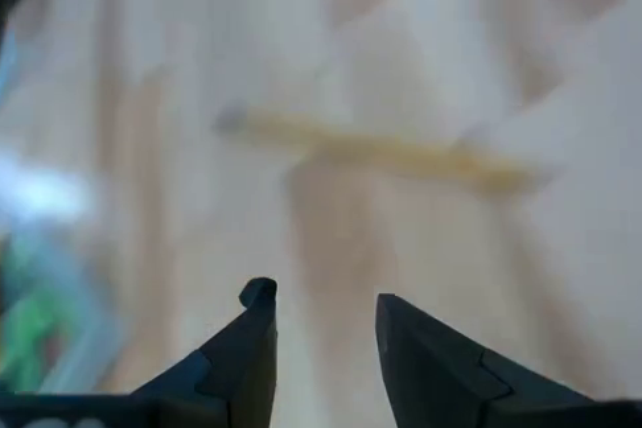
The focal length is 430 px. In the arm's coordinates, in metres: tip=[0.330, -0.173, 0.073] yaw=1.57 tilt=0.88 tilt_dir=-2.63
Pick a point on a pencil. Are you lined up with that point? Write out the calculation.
Pencil: at (381, 149)
Going straight down, the gripper lands at: (420, 352)
Error right in the image ≈ -0.006 m
Error up in the image ≈ 0.097 m
Image right, in the arm's axes = (cos(yaw), sin(yaw)) = (cos(1.57), sin(1.57)) = (0.001, 1.000)
Image up, in the arm's axes = (-sin(yaw), cos(yaw)) = (-1.000, 0.001)
Move = error right × image right + error up × image up = -0.006 × (0.001, 1.000) + 0.097 × (-1.000, 0.001) = (-0.097, -0.006) m
Goal = tip + move = (0.330, -0.173) + (-0.097, -0.006) = (0.233, -0.179) m
Length of the move = √((-0.097)² + (-0.006)²) = 0.097 m
Lined up (within 0.02 m)? 0.097 ≥ 0.02, so no
